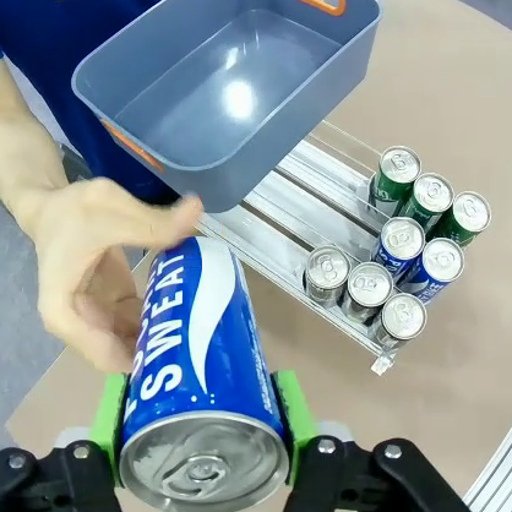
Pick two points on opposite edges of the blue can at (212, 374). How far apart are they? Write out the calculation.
Actual span ≈ 4.5 cm
Endpoints: (125, 398), (263, 361)
Span in the image = √((263 - 125)² + (398 - 361)²) = 143 px
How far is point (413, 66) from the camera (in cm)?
68.5
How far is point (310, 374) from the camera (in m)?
0.57
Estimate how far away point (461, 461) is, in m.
0.49
